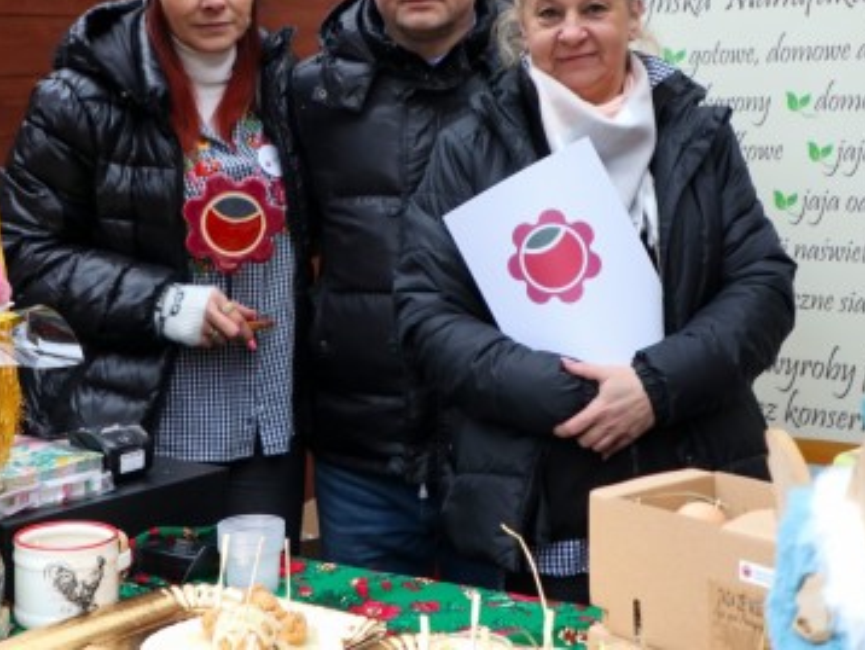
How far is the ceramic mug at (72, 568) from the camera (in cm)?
131.3
